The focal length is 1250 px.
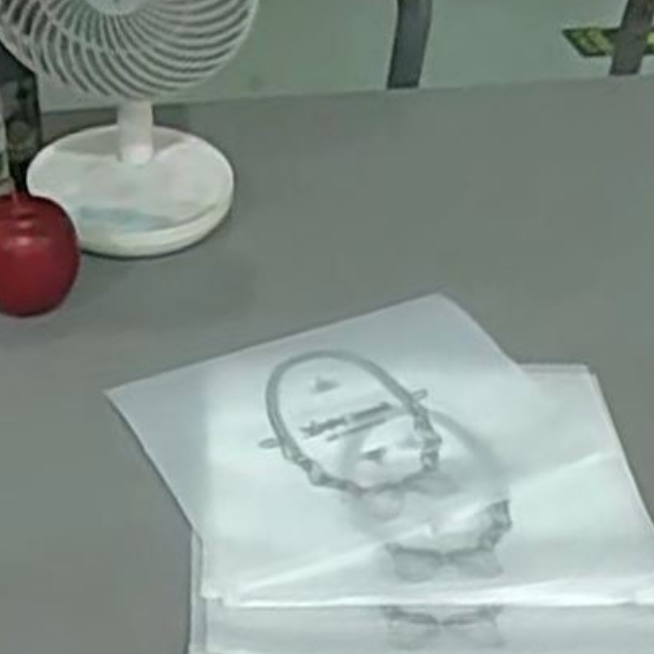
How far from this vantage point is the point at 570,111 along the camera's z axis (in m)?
1.033

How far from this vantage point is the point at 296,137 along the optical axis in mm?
969

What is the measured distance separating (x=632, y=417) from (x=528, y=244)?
214 millimetres

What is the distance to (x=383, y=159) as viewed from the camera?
3.332 feet

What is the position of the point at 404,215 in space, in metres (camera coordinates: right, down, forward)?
(0.063, -0.090, 1.030)

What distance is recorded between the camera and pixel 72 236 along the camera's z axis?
2.501ft

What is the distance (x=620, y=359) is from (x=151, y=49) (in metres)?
0.566

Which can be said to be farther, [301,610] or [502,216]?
[502,216]

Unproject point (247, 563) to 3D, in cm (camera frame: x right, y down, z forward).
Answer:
(-3.9, 11.5, 60.2)

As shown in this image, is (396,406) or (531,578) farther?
(396,406)

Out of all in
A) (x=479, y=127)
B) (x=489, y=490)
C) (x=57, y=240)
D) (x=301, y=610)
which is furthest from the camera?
(x=479, y=127)

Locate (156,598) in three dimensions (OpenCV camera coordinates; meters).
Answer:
(-0.080, 0.127, 0.579)

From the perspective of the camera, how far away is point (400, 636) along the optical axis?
58.1 cm

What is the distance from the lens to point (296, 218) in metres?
0.988

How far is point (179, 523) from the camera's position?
62.4cm

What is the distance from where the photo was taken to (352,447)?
2.231 feet

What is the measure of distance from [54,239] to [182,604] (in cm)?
25.0

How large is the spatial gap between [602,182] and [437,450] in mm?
444

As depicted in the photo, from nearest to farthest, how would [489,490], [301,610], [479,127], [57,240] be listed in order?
[301,610]
[489,490]
[57,240]
[479,127]

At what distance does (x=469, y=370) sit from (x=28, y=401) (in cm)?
25.6

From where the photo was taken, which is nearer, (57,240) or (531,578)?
(531,578)

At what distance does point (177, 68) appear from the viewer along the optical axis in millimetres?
742

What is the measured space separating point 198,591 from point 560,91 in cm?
60.4
